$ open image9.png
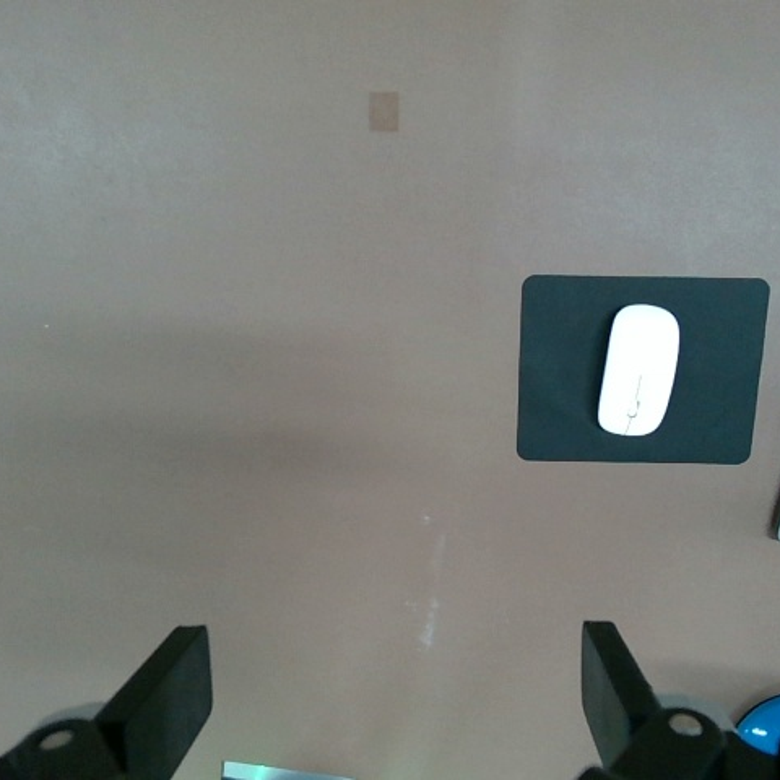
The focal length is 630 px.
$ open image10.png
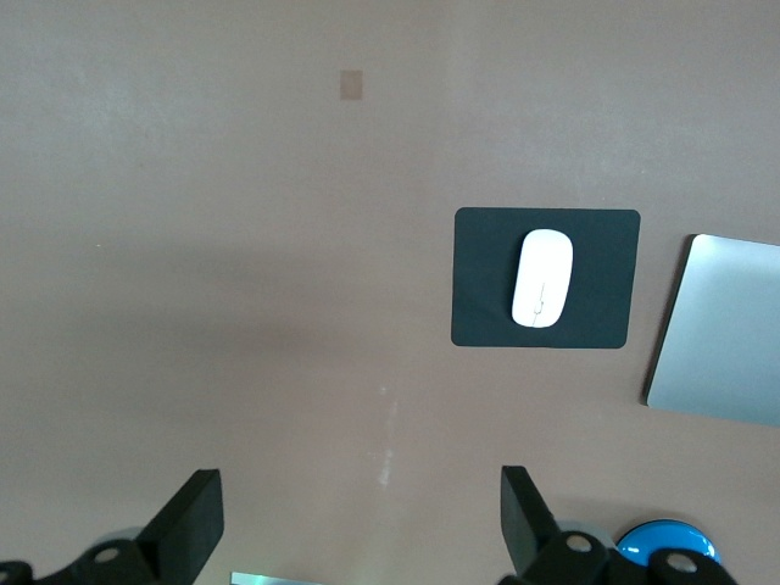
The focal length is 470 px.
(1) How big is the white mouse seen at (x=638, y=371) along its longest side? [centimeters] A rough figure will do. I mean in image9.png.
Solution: Roughly 11 cm
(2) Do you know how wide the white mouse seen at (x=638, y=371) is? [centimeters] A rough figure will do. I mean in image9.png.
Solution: Roughly 6 cm
